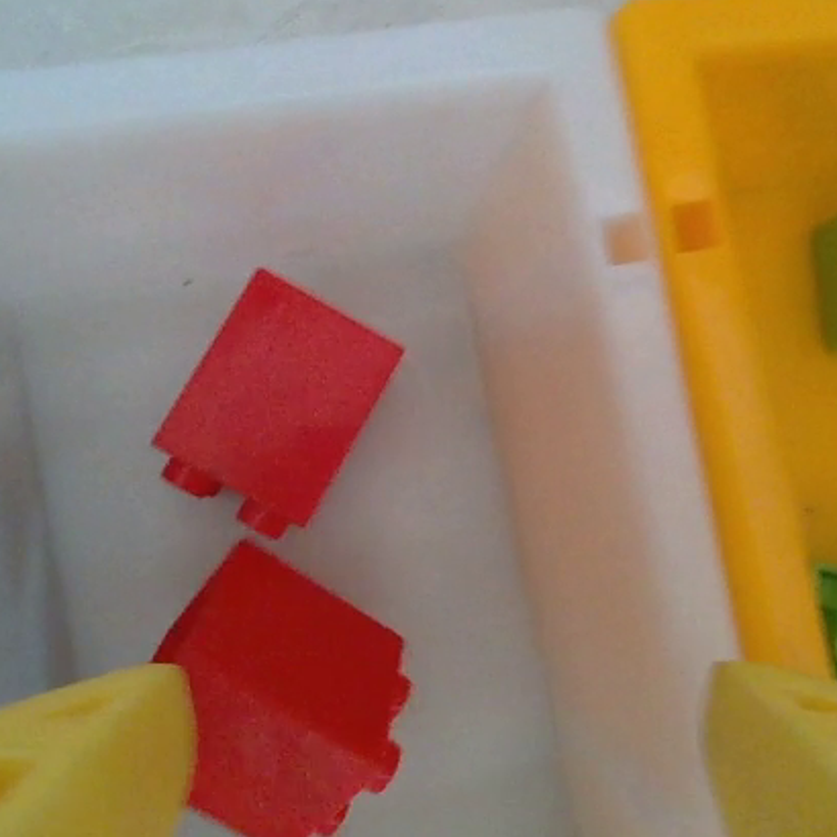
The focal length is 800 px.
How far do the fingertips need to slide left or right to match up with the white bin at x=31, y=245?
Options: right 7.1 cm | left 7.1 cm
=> left 7.1 cm
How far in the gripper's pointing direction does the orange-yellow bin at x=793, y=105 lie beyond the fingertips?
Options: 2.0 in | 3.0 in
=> 3.0 in
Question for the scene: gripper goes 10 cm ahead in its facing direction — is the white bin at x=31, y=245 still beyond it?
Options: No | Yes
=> No
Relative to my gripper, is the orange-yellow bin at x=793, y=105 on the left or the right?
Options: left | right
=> right
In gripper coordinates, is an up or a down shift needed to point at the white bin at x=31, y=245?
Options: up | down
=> up
